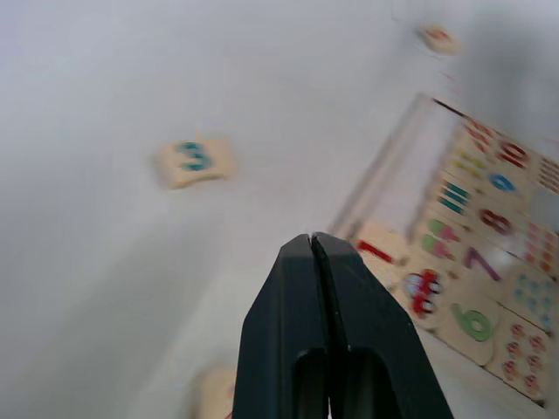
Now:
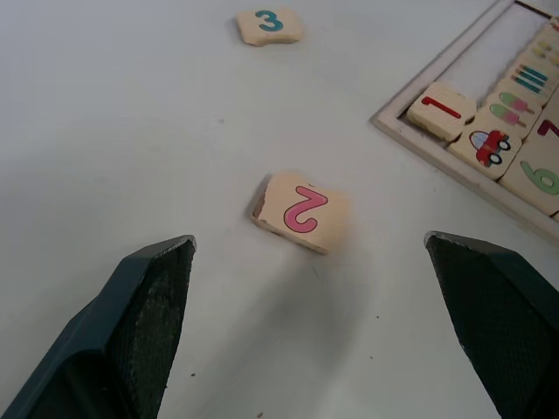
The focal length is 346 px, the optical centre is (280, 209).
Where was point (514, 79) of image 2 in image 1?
[440, 201]
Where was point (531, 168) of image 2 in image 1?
[461, 311]
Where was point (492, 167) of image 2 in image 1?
[427, 317]
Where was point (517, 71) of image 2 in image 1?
[441, 189]
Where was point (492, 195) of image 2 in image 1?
[428, 350]
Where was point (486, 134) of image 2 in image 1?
[419, 276]
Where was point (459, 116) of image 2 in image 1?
[392, 260]
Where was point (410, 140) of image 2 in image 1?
hidden
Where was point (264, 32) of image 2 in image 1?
[189, 173]
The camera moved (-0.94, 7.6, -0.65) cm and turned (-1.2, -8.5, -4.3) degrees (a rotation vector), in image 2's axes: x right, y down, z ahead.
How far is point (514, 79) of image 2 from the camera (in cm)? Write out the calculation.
Match in image 1: (440, 201)
Lens distortion: small
With the camera's turn undone = (440, 201) rotated by (1.2, 8.5, 4.3) degrees = (508, 208)
Disparity in y = 208 - 79 = 129 px
Pixels from centre = 208 - 209 = -1 px
Depth = (focal length · move down - pixels from centre · move ahead) / disparity = (346 · 7.6 - (-1) · (-0.65)) / 129 = (2629.6 - 0.65) / 129 = 2628.95 / 129 = 20.4 cm
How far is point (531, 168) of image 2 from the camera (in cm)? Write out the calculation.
Match in image 1: (461, 311)
Lens distortion: small
With the camera's turn undone = (461, 311) rotated by (1.2, 8.5, 4.3) degrees = (522, 329)
Disparity in y = 329 - 168 = 161 px
Pixels from centre = 329 - 209 = 120 px
Depth = (focal length · move down - pixels from centre · move ahead) / disparity = (346 · 7.6 - 120 · (-0.65)) / 161 = (2629.6 - (-78)) / 161 = 2707.6 / 161 = 16.8 cm
